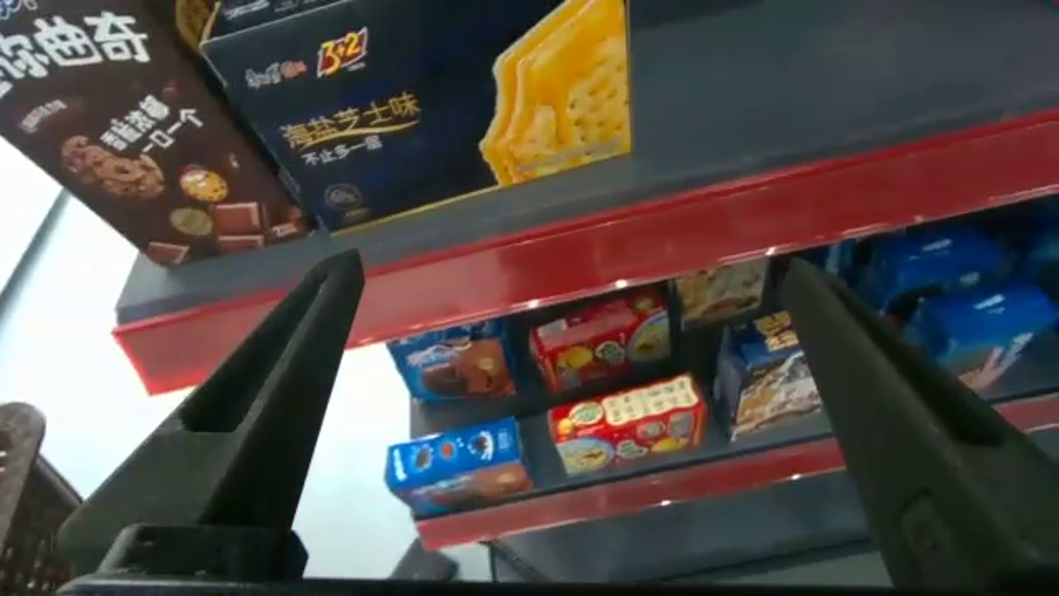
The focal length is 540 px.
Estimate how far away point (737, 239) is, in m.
0.253
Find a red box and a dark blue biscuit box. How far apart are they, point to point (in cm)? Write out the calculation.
Red box: pixel (619, 427), depth: about 52.1 cm
Dark blue biscuit box: pixel (457, 469), depth: about 52.0 cm
Difference in the image plane: about 16.1 cm
Depth difference = 52.1 - 52.0 = 0.1 cm
Total distance = sqrt(difference in the image plane^2 + depth difference^2) = sqrt(16.1^2 + 0.1^2) = 16.1 cm
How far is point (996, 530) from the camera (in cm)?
6.7
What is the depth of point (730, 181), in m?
0.243
